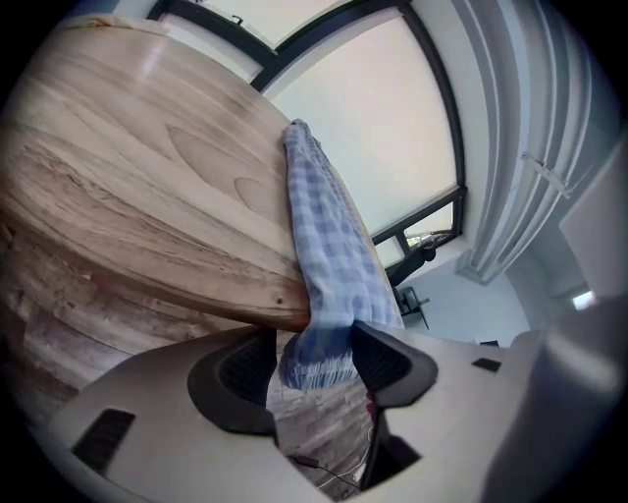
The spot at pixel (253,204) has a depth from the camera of 3.5 inches.
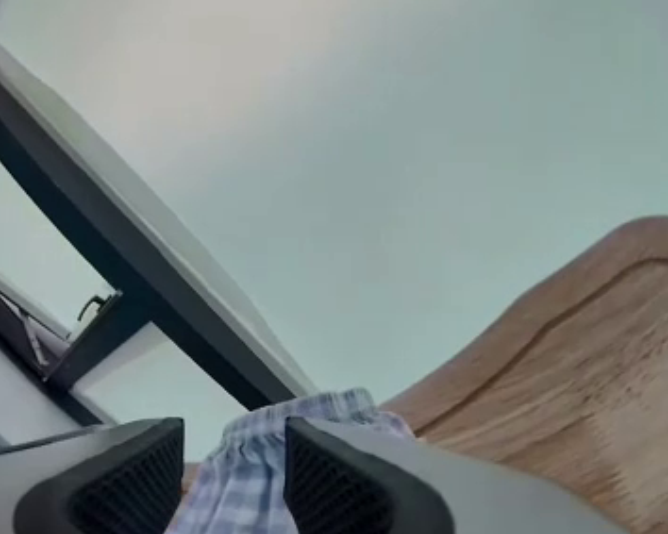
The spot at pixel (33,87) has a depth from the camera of 13.1 inches.
